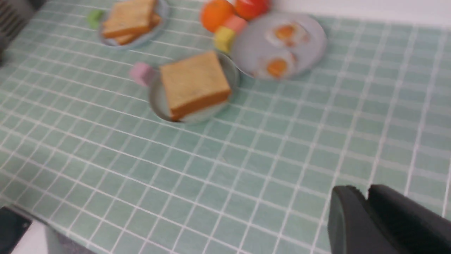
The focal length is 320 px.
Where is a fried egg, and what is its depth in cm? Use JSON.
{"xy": [276, 67], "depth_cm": 62.5}
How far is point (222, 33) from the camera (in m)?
0.68
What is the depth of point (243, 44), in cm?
68.5
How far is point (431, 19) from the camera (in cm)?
60.3
